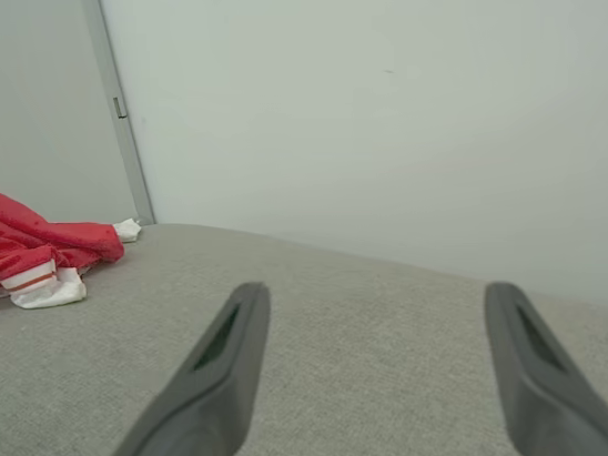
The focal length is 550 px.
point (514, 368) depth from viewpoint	3.2 inches
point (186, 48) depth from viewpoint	34.7 inches
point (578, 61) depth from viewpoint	20.6 inches
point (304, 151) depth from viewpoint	31.2 inches
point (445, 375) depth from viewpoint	13.0 inches
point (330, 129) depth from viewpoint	29.6 inches
